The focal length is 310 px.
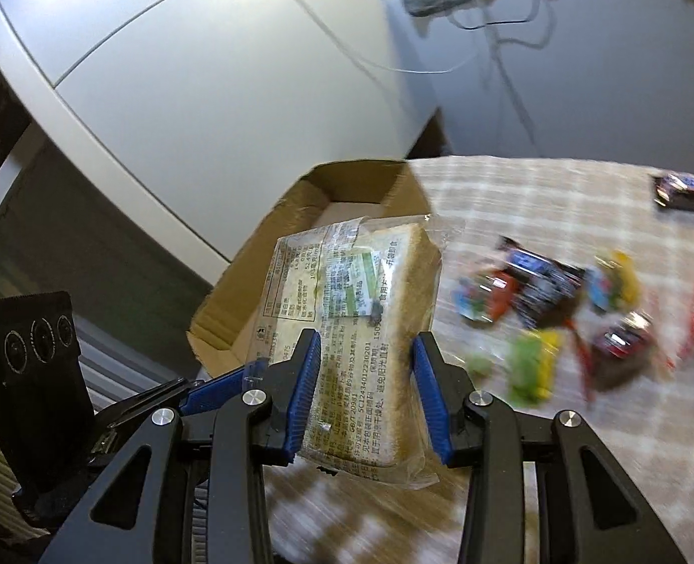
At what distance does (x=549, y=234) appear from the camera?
0.22 meters

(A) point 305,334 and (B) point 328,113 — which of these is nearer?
(A) point 305,334

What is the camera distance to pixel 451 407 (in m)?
0.08

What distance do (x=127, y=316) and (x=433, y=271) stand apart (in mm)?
507

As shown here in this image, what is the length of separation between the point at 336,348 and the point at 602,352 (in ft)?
0.50

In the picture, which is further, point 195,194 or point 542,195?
point 195,194

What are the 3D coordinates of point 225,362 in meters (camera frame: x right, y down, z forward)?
(-0.138, 0.093, 0.325)

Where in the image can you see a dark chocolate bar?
(687, 190)

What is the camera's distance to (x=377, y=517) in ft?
0.56

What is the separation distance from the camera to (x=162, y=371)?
0.48 meters

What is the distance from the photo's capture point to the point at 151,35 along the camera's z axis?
0.24m

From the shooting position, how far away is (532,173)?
259mm

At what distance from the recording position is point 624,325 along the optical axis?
124mm

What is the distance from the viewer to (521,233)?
0.24 m

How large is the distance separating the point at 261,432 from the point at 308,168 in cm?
46.1

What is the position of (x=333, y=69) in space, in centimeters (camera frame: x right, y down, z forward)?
(-2.8, -37.3, 45.1)

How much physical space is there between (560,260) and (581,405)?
116mm

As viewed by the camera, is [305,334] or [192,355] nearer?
[305,334]
